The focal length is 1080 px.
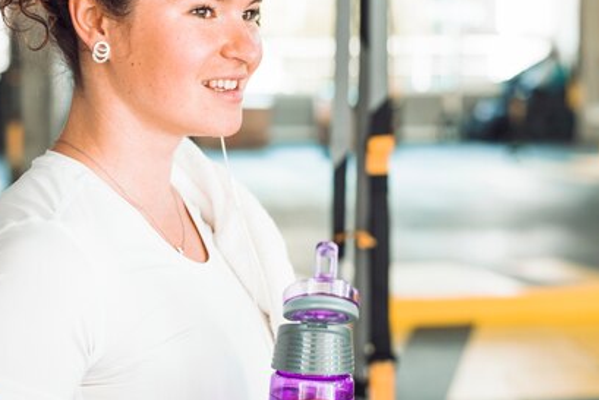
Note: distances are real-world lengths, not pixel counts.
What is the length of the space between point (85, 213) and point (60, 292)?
10 centimetres

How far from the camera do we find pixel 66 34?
1041mm

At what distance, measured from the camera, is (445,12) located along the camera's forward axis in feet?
48.3

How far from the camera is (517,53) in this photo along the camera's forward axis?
14.9 m

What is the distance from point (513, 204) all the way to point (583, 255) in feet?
6.88

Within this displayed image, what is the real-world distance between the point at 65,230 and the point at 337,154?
101cm

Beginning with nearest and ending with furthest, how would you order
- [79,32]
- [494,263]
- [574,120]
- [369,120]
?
[79,32] < [369,120] < [494,263] < [574,120]

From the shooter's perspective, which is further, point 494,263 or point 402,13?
point 402,13

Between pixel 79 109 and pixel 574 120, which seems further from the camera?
pixel 574 120

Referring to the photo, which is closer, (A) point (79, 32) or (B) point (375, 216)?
(A) point (79, 32)

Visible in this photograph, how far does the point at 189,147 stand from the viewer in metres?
1.27

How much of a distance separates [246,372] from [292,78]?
1351 cm

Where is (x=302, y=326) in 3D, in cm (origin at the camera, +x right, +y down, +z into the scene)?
(0, 10, 88)

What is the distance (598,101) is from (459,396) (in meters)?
9.64

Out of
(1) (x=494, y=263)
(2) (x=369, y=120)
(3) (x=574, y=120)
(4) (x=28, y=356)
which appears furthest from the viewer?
(3) (x=574, y=120)

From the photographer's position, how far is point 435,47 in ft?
47.7

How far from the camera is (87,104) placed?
104cm

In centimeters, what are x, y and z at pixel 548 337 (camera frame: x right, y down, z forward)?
(103, 57, 444)

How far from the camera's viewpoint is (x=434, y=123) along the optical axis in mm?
13858

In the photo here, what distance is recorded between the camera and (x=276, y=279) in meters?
1.15

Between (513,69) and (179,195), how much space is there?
558 inches

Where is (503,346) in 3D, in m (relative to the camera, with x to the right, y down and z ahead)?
(0.82, 0.59, 4.34)

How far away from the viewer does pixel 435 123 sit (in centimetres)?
1381
